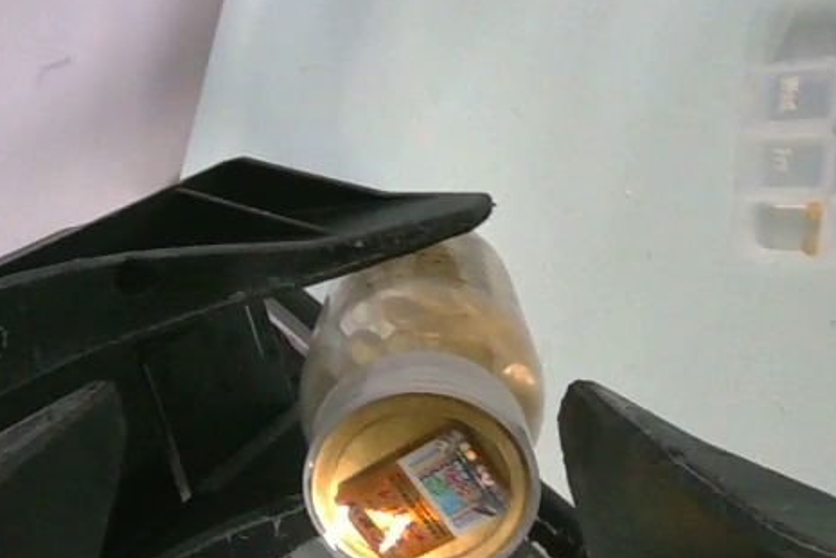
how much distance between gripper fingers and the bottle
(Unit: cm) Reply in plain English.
About 2.7 cm.

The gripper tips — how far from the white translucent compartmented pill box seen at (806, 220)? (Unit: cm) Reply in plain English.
Estimated at 29.8 cm.

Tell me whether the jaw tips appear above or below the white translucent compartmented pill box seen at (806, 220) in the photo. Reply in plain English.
In the photo, the jaw tips are below the white translucent compartmented pill box seen at (806, 220).

